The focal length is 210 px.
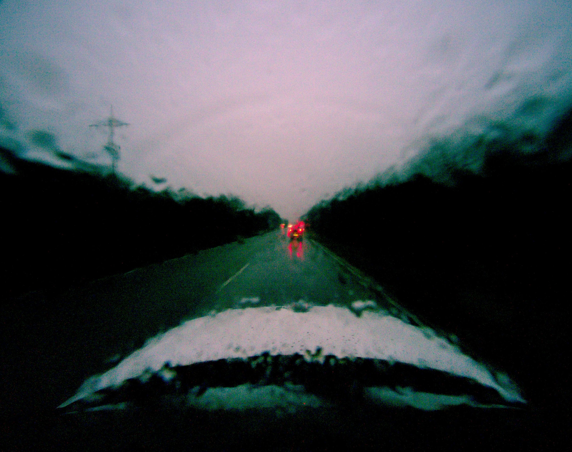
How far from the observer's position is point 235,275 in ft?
22.3

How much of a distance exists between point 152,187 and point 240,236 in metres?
16.1

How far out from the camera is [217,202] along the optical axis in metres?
29.2

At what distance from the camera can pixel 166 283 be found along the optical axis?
5921 mm

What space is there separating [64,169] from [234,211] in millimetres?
26624

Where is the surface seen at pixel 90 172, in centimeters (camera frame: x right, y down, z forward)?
(-1134, -296, 1218)

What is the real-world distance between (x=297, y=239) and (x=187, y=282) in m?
18.8

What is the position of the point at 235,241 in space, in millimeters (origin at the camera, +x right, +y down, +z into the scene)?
(-5484, 1679, 21344)

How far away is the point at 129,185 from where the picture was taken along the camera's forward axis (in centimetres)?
1746

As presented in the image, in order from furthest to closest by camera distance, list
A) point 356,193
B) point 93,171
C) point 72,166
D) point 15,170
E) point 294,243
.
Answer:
1. point 356,193
2. point 294,243
3. point 93,171
4. point 72,166
5. point 15,170

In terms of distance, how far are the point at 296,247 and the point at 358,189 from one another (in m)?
12.1

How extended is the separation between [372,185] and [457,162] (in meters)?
13.7

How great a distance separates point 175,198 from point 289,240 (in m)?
12.2

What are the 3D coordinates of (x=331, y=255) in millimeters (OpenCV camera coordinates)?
(2150, 1564, 11139)

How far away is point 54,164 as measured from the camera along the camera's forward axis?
11.5 m

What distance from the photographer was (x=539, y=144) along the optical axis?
616 cm

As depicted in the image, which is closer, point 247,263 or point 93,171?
point 247,263

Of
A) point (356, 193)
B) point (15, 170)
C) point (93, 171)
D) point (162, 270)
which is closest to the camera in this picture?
point (162, 270)

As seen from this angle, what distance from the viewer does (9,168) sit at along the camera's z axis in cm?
786

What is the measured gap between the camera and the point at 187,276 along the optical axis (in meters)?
6.63

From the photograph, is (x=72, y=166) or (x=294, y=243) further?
(x=294, y=243)

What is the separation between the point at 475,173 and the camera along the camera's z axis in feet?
31.1

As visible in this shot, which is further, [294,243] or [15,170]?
[294,243]
